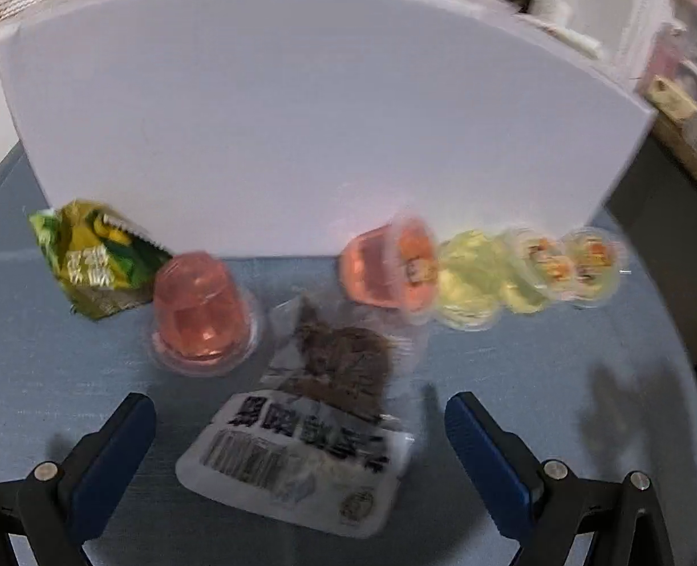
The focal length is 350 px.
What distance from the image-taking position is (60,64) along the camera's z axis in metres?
0.063

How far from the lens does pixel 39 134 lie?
3.06 inches

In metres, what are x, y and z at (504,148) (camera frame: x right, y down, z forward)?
(0.065, -0.054, 0.125)

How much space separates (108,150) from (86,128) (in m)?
0.012

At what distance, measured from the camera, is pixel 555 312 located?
17.8 centimetres

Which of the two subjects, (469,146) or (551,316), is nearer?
(469,146)

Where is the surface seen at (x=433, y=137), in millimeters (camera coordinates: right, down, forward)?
(32, -53, 117)

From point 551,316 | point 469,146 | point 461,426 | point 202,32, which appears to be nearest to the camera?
point 202,32

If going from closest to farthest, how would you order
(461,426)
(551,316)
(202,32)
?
(202,32), (461,426), (551,316)

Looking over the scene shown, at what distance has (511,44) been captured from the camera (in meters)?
0.088

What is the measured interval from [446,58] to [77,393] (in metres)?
0.179

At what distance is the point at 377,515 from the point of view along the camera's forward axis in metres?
0.102

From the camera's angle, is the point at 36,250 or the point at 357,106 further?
the point at 36,250

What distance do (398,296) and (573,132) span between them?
0.355 ft

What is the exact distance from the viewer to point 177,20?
0.067 meters

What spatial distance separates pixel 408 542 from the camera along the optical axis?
0.319 feet

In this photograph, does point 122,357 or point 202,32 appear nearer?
point 202,32

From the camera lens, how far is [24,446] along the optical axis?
0.081 metres

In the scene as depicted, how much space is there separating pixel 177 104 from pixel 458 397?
0.419 feet

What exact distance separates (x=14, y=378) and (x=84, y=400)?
42mm

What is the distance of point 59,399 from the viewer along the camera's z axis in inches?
3.85

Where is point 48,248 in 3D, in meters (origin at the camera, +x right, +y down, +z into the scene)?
(-0.099, -0.013, 0.085)

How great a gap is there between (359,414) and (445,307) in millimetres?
70
